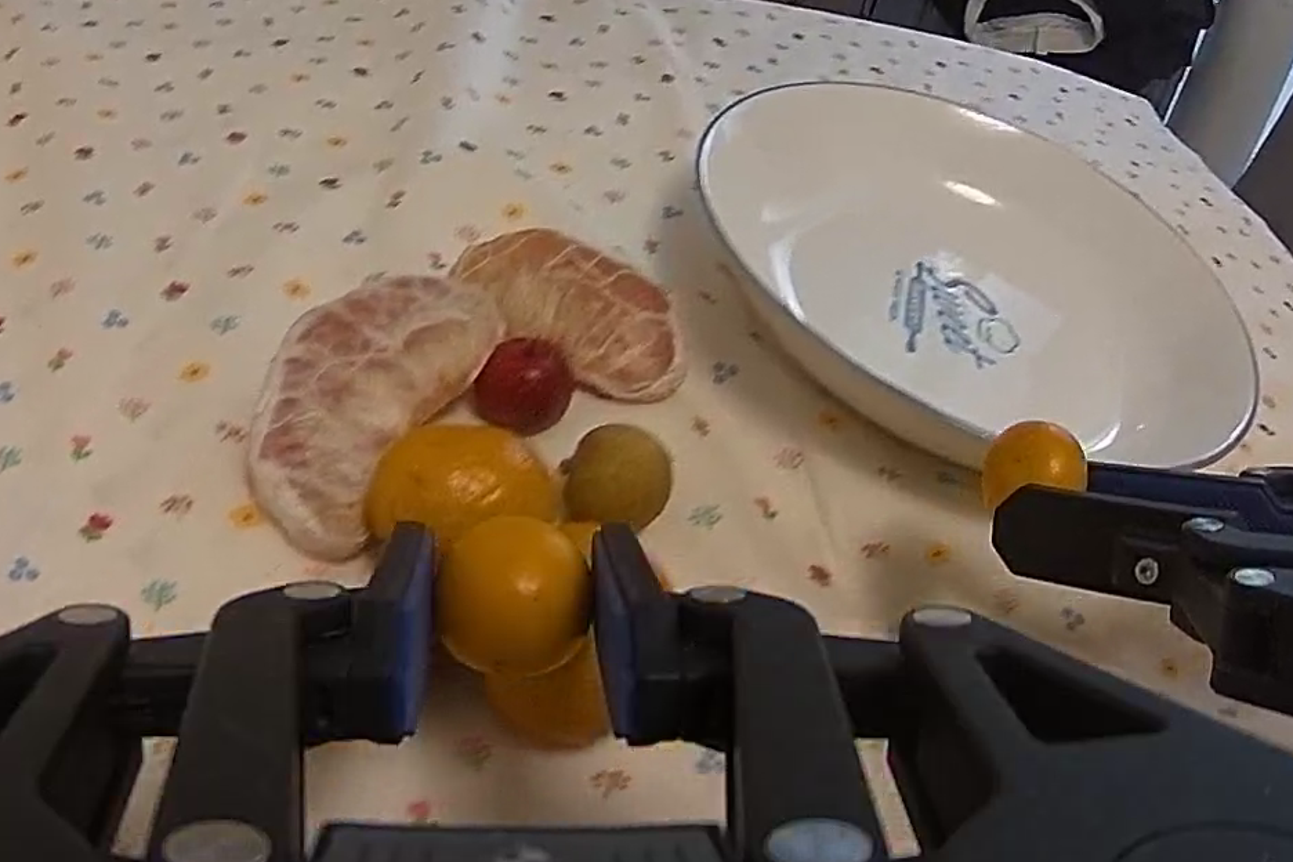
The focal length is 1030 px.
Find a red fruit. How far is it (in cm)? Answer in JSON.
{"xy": [525, 387], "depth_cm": 26.3}
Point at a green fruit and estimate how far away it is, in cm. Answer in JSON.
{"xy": [616, 468], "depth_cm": 23.7}
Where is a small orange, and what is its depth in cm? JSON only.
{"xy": [1031, 451], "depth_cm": 19.7}
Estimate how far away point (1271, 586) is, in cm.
11.7
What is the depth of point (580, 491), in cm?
23.8
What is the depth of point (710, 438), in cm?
27.7
